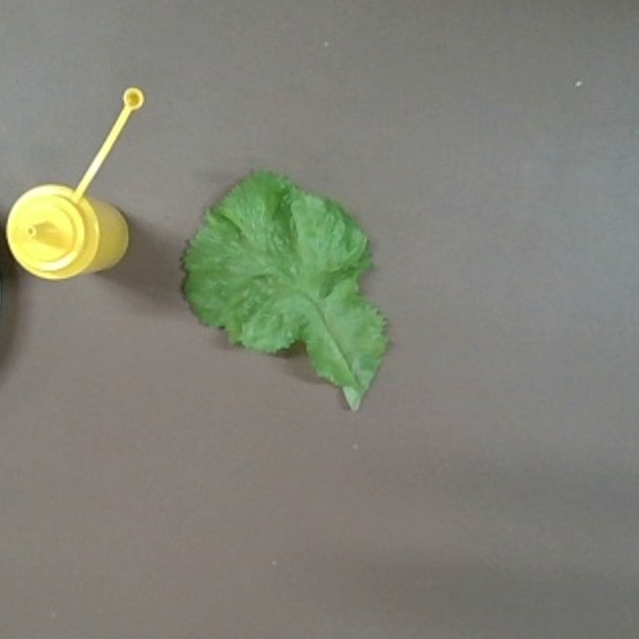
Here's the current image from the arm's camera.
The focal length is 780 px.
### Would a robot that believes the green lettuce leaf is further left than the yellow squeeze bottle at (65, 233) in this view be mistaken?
yes

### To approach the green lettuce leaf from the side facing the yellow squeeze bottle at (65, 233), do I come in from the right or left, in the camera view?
left

